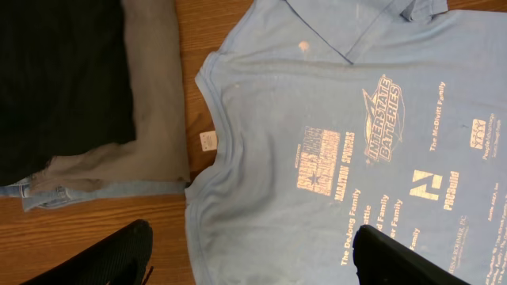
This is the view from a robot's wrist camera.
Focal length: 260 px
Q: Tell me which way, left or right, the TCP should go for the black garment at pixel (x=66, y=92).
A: left
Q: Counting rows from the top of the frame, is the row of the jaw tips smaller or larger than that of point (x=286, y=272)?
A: smaller
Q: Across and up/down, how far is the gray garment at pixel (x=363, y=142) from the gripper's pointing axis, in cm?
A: right 15.6 centimeters, down 9.0 centimeters
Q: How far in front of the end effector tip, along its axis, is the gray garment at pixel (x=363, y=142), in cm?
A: ~26.1 centimeters
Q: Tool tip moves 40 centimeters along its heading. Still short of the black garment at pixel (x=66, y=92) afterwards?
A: no
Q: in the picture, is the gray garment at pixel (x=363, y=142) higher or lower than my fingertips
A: higher
